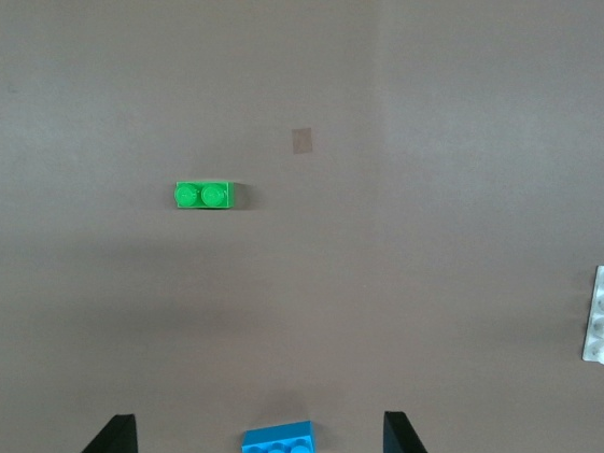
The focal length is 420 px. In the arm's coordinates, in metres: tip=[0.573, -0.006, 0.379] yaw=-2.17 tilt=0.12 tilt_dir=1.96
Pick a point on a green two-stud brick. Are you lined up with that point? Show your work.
Green two-stud brick: at (205, 195)
Going straight down, the gripper lands at: (300, 255)
Offset right in the image ≈ -0.109 m
Offset up in the image ≈ 0.080 m
Image right, in the arm's axes = (cos(yaw), sin(yaw)) = (cos(-2.17), sin(-2.17)) = (-0.564, -0.826)
Image up, in the arm's axes = (-sin(yaw), cos(yaw)) = (0.826, -0.564)
Move = offset right * image right + offset up * image up = -0.109 * (-0.564, -0.826) + 0.080 * (0.826, -0.564) = (0.128, 0.045) m
Goal = tip + move = (0.573, -0.006) + (0.128, 0.045) = (0.701, 0.039) m
Length of the move = sqrt(0.128^2 + 0.045^2) = 0.136 m
Lined up (within 0.02 m)? 0.136 >= 0.02, so no
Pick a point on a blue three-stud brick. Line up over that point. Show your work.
Blue three-stud brick: at (278, 446)
Going straight down, the gripper lands at: (300, 255)
Offset right in the image ≈ -0.031 m
Offset up in the image ≈ -0.252 m
Image right, in the arm's axes = (cos(yaw), sin(yaw)) = (cos(-2.17), sin(-2.17)) = (-0.564, -0.826)
Image up, in the arm's axes = (-sin(yaw), cos(yaw)) = (0.826, -0.564)
Move = offset right * image right + offset up * image up = -0.031 * (-0.564, -0.826) + (-0.252) * (0.826, -0.564) = (-0.191, 0.168) m
Goal = tip + move = (0.573, -0.006) + (-0.191, 0.168) = (0.382, 0.162) m
Length of the move = sqrt((-0.191)^2 + 0.168^2) = 0.254 m
Lined up to begin with (within 0.02 m)? 0.254 >= 0.02, so no
